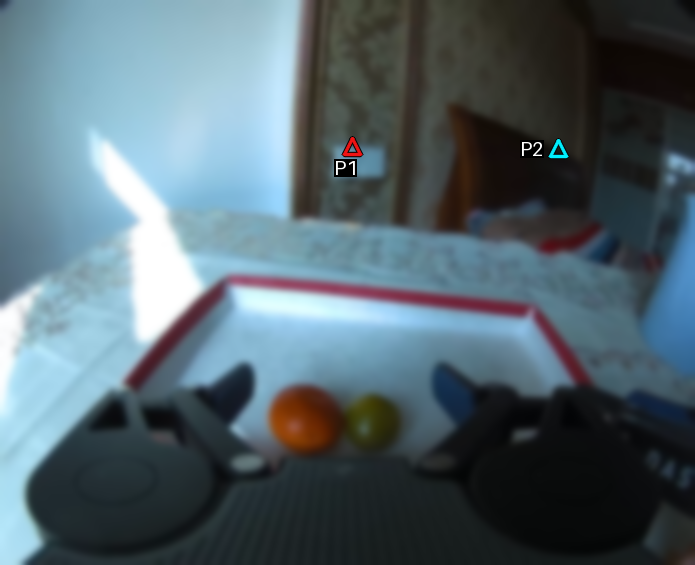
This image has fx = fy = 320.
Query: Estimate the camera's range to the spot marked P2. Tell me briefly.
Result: Roughly 173.1 cm from the viewpoint.
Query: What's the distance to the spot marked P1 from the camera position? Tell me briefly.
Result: It's roughly 85.4 cm from the lens.
